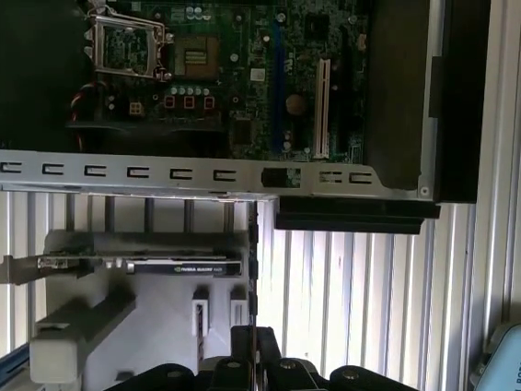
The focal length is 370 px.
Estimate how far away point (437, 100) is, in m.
0.186
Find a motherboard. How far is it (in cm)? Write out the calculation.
Position in the image: (243, 80)
Edges: (95, 73), (365, 81)
Apparent span = sqrt((365 - 95)^2 + (81 - 73)^2) = 270 px
True span: about 24.8 cm
Distance = focal length * true span / apparent span = 370 * 24.8 / 270 = 34.0 cm
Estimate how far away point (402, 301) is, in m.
0.360
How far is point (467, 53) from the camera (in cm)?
18.2
